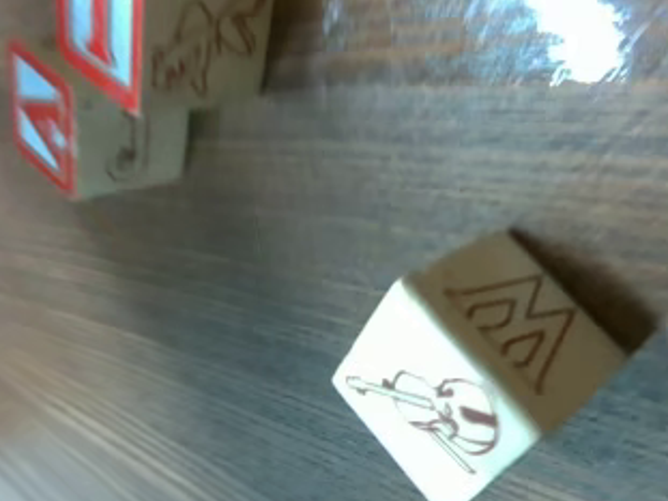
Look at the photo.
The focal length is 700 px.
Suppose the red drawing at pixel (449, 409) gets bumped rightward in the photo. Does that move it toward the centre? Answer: no
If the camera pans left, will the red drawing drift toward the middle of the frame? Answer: no
